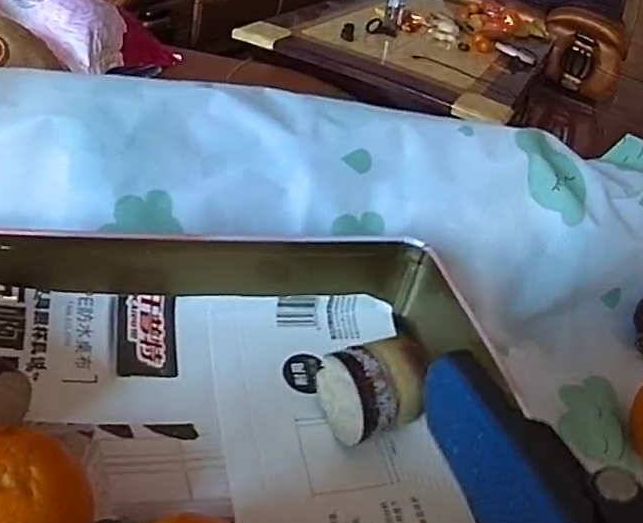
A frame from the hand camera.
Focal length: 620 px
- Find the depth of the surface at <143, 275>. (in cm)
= 22.4
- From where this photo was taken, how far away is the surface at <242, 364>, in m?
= 0.233
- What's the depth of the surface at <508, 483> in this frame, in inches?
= 3.4
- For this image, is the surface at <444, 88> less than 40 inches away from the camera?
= Nope
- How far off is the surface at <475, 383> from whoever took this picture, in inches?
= 4.2
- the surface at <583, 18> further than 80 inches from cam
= Yep
